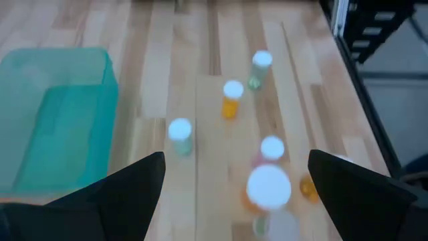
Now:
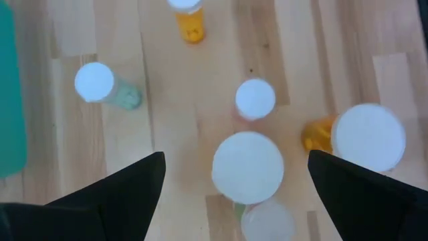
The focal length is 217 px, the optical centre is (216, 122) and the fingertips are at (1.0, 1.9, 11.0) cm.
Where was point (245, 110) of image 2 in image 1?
[266, 152]
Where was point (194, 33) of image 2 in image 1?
[230, 114]
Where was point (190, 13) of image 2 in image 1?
[231, 101]
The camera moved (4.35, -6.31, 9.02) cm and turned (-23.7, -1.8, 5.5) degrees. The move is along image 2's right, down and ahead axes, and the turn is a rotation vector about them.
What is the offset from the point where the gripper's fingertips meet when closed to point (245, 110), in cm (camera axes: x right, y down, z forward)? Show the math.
Same point in image 1: (266, 152)
Lens distortion: small
Corrected for the turn = (266, 152) rotated by (23.7, 1.8, -5.5) degrees = (273, 55)
Disparity in y = 55 - 110 = -55 px
Pixels from centre = 55 - 122 = -67 px
Depth = (focal length * move down - pixels from centre * move ahead) / disparity = (217 * (-6.31) - (-67) * 9.02) / (-55) = (-1369.27 - (-604.34)) / (-55) = -764.93 / (-55) = 13.9 cm
Right of the camera = (x - centre x) * depth / focal length = (245 - 216) * 13.9 / 217 = 1.9 cm
Down from the camera = (y - centre y) * depth / focal length = (110 - 122) * 13.9 / 217 = -0.8 cm
Offset = (right, down, depth) - fingertips = (1.9, -0.8, 13.9) - (1.0, 1.9, 11.0) = (0.9, -2.7, 2.9) cm
Between the fingers? no
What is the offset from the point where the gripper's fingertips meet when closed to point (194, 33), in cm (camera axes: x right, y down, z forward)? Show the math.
Same point in image 1: (230, 114)
Lens distortion: small
Corrected for the turn = (230, 114) rotated by (23.7, 1.8, -5.5) degrees = (233, 15)
Disparity in x = 233 - 194 = 39 px
Pixels from centre = 233 - 216 = 17 px
Depth = (focal length * move right - pixels from centre * move ahead) / disparity = (217 * 4.35 - 17 * 9.02) / 39 = (943.95 - 153.34) / 39 = 790.61 / 39 = 20.3 cm
Right of the camera = (x - centre x) * depth / focal length = (194 - 216) * 20.3 / 217 = -2.1 cm
Down from the camera = (y - centre y) * depth / focal length = (33 - 122) * 20.3 / 217 = -8.3 cm
Offset = (right, down, depth) - fingertips = (-2.1, -8.3, 20.3) - (1.0, 1.9, 11.0) = (-3.1, -10.2, 9.3) cm
Between the fingers? no
